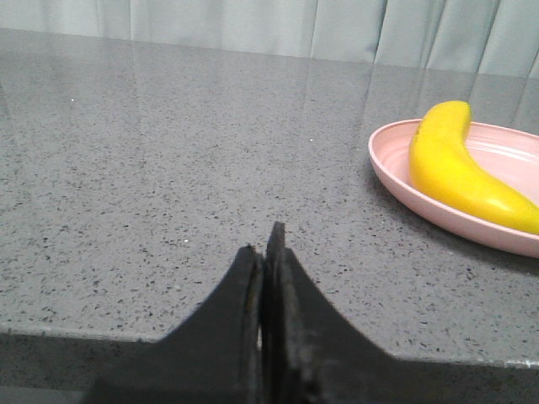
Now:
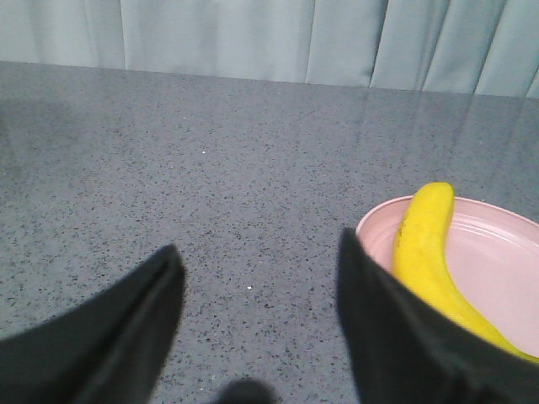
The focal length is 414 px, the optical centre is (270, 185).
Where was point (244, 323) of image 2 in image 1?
[254, 206]
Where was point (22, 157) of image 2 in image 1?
[23, 88]
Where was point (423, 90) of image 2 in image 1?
[427, 67]
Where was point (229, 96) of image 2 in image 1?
[234, 62]
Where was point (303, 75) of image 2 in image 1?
[308, 50]
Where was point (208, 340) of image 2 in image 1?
[216, 216]
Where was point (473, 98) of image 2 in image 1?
[477, 75]
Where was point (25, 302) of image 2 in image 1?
[19, 181]
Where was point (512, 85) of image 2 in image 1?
[514, 65]
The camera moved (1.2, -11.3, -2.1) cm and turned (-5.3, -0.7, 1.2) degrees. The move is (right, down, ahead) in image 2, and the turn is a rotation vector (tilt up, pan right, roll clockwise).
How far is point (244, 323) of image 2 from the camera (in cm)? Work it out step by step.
In image 1: (254, 206)
Lens distortion: small
Corrected for the turn = (254, 206) rotated by (5.3, 0.7, -1.2) degrees = (259, 168)
Disparity in y = 168 - 323 = -155 px
Pixels from centre = 168 - 185 = -17 px
Depth = (focal length * move down - pixels from centre * move ahead) / disparity = (414 * (-11.3) - (-17) * (-2.1)) / (-155) = (-4678.2 - 35.7) / (-155) = -4713.9 / (-155) = 30.4 cm
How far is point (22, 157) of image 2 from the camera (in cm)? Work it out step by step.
In image 1: (23, 88)
Lens distortion: small
Corrected for the turn = (23, 88) rotated by (5.3, 0.7, -1.2) degrees = (21, 53)
Disparity in y = 53 - 157 = -104 px
Pixels from centre = 53 - 185 = -132 px
Depth = (focal length * move down - pixels from centre * move ahead) / disparity = (414 * (-11.3) - (-132) * (-2.1)) / (-104) = (-4678.2 - 277.2) / (-104) = -4955.4 / (-104) = 47.6 cm
